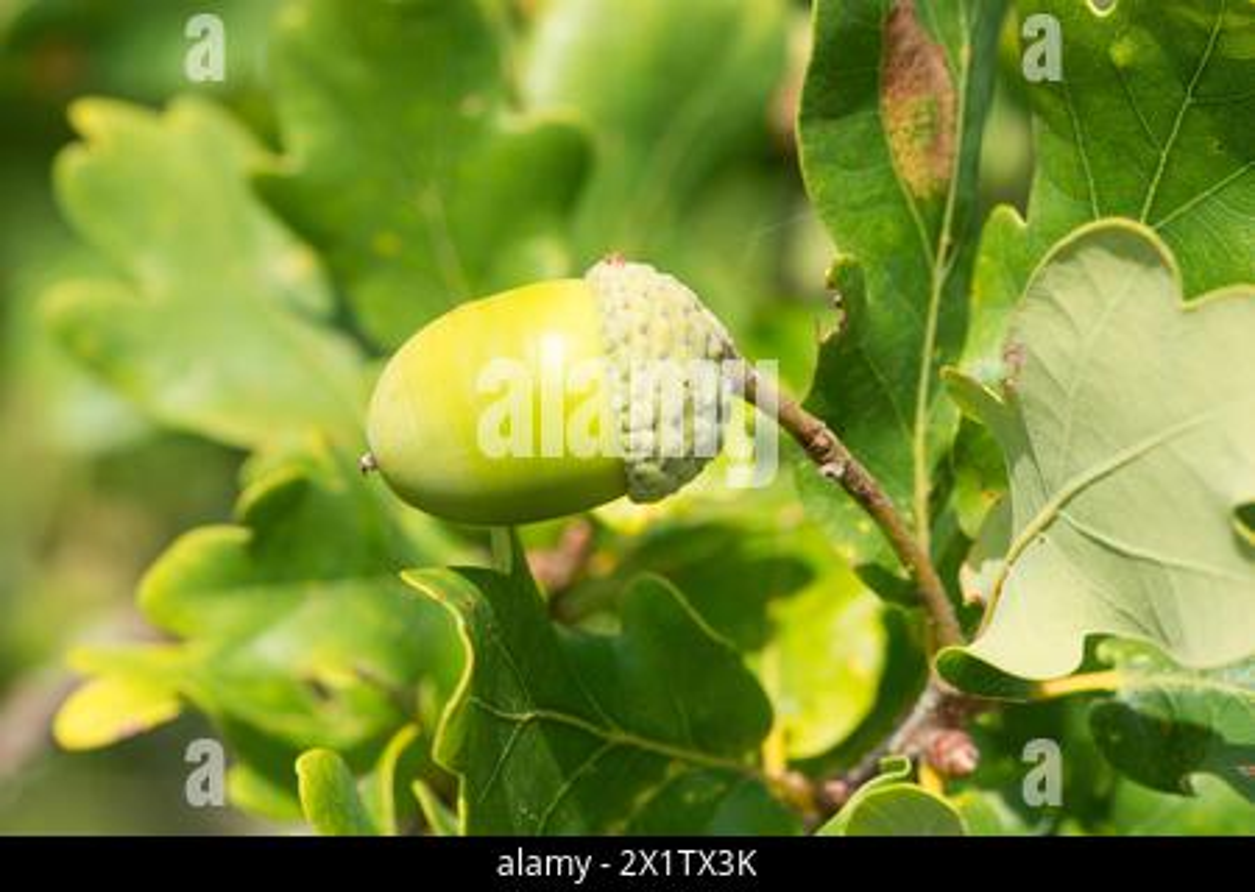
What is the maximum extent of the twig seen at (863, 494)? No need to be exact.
0.03 m.
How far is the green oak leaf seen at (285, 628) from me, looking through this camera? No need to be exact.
0.26 m.
